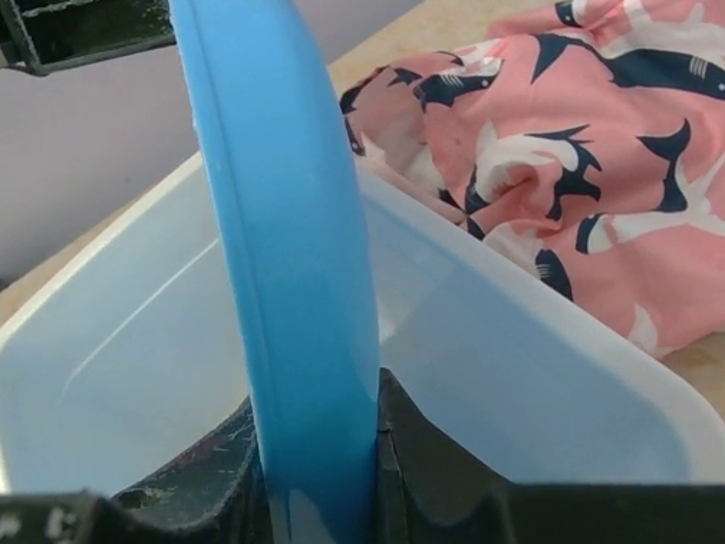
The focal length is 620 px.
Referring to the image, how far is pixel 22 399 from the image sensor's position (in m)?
0.339

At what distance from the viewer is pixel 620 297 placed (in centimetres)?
37.2

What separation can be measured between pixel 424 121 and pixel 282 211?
373 mm

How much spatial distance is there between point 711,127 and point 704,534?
1.420ft

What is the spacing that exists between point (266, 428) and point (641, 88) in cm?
42.1

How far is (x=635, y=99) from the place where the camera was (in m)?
0.402

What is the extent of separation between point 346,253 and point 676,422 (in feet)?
0.462

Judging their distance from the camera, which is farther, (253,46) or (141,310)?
(141,310)

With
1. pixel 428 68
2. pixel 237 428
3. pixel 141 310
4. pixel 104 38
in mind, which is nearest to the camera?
pixel 237 428

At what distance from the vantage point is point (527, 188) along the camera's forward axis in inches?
16.17

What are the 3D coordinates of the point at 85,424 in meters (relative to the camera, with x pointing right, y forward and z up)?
(-0.169, 0.371, -0.093)

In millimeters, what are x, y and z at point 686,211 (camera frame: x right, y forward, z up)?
(194, 374, 36)

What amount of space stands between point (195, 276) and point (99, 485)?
0.137 meters

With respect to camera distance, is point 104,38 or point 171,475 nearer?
point 171,475

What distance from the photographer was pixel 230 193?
7.6 centimetres

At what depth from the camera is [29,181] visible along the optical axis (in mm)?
712

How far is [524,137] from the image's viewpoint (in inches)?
16.40

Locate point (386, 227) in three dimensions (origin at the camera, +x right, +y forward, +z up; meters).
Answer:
(0.011, 0.283, 0.020)

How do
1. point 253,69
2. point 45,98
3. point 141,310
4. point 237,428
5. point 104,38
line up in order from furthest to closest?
point 45,98
point 141,310
point 104,38
point 237,428
point 253,69

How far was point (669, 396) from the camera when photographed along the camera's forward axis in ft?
0.595

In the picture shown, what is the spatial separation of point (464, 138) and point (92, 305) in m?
0.267

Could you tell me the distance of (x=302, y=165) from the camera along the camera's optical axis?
78 millimetres

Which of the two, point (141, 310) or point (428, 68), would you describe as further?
point (428, 68)
